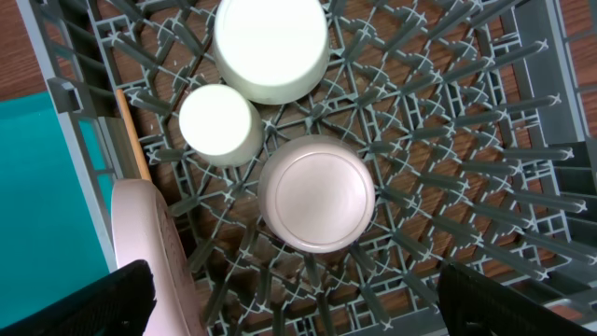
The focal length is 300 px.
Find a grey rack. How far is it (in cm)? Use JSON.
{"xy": [281, 290], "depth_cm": 35.5}
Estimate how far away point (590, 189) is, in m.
0.321
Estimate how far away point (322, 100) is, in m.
0.344
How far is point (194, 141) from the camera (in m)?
0.239
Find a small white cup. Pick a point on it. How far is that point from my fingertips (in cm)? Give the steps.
Where the fingertips would meet: pixel (295, 278), depth ≈ 9.5 cm
Small white cup: pixel (218, 116), depth ≈ 23.9 cm
Forward = object depth − fingertip depth = 23.9 − 9.5 = 14.4 cm
Right of the fingertips ≈ -6.1 cm
Down from the fingertips ≈ -7.5 cm
Straight-line distance = √(forward² + right² + down²) = √(14.4² + (-6.1)² + (-7.5)²) = 17.3 cm
